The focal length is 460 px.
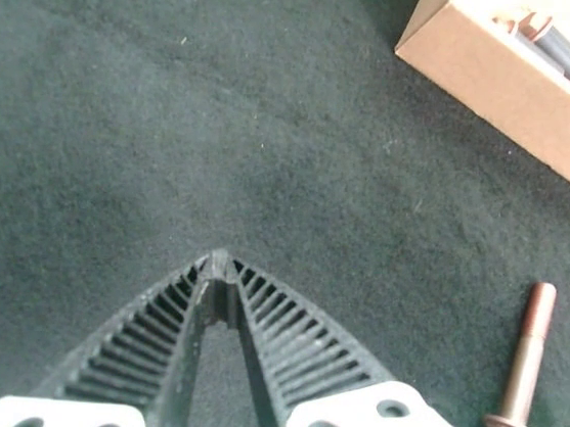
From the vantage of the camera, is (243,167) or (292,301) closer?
(292,301)

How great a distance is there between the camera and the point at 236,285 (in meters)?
0.113

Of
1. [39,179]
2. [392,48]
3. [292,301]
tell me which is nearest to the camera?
[292,301]

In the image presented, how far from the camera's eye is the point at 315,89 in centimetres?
19.4

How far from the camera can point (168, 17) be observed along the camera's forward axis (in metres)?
0.181

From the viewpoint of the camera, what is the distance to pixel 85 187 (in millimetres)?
156

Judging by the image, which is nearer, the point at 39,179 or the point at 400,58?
the point at 39,179

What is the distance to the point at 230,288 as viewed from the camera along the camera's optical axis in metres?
0.114

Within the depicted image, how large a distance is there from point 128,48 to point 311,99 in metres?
0.075

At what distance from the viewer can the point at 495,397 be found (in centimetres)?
18.5

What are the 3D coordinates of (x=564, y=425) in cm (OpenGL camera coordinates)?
(11.1, -8.5, -19.2)

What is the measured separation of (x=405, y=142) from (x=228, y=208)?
8.6 centimetres

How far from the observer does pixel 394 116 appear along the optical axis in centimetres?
20.6

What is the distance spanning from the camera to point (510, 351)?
19.4 cm

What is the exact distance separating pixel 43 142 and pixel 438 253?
0.156 meters

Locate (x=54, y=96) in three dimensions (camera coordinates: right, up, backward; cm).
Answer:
(-8.1, 4.1, -16.0)

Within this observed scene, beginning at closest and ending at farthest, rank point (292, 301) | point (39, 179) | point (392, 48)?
1. point (292, 301)
2. point (39, 179)
3. point (392, 48)

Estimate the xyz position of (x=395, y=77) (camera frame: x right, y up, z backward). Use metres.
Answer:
(0.050, 0.062, -0.212)

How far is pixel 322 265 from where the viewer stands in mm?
177

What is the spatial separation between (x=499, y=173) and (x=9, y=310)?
0.204 metres

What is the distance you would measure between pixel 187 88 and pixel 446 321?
0.135 m

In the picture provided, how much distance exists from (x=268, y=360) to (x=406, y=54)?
169 millimetres
